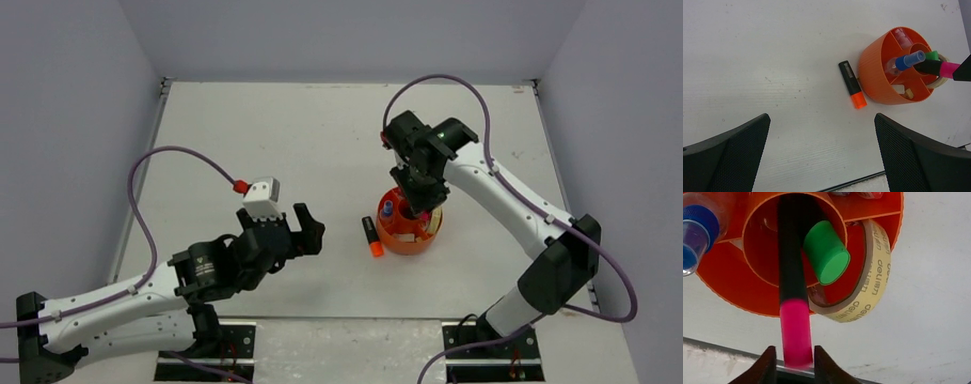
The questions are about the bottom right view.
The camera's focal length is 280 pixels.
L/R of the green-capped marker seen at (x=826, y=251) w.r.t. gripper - right
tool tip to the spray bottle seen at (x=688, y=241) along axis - 1.8 cm
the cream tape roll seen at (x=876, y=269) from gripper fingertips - 7.0 cm
